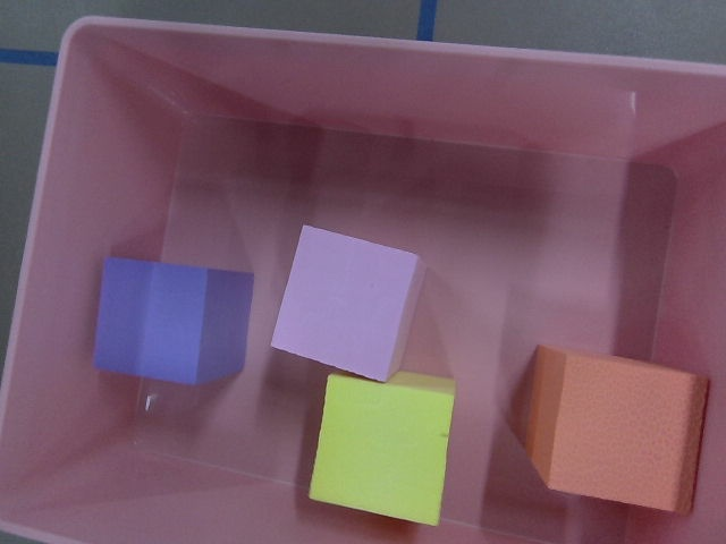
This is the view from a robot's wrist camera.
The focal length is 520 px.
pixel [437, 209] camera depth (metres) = 0.31
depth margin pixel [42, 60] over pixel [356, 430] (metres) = 0.12
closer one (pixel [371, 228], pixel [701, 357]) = pixel [701, 357]
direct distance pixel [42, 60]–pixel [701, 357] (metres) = 0.45
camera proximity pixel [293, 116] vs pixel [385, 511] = pixel [385, 511]
